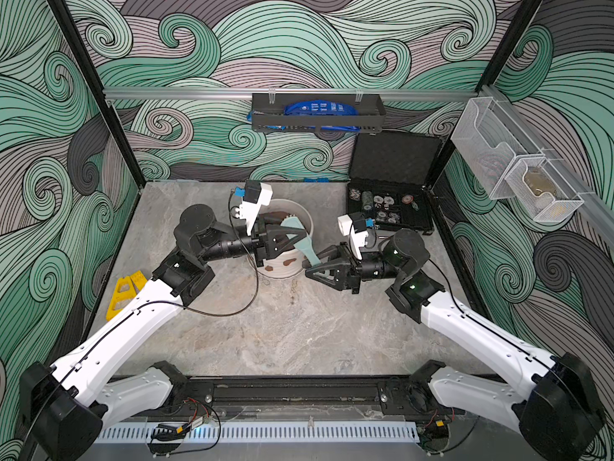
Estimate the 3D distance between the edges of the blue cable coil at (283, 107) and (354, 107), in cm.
22.5
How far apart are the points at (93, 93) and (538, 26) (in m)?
1.246
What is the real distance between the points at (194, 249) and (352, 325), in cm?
58.0
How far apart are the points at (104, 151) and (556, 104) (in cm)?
127.5
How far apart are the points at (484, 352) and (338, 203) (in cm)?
73.7
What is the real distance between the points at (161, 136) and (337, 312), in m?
0.853
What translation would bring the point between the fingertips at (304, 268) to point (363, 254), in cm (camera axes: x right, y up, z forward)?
11.4, 3.1, -2.1
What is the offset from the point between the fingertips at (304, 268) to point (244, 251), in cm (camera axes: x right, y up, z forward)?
-11.5, 4.3, -6.4
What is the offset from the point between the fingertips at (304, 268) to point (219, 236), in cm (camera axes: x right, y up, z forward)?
-15.6, 7.1, -8.3
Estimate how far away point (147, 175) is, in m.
1.246
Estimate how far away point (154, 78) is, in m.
0.958
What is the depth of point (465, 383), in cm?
57.4
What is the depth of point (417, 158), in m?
1.110
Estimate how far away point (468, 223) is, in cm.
104.8
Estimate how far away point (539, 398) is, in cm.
39.3
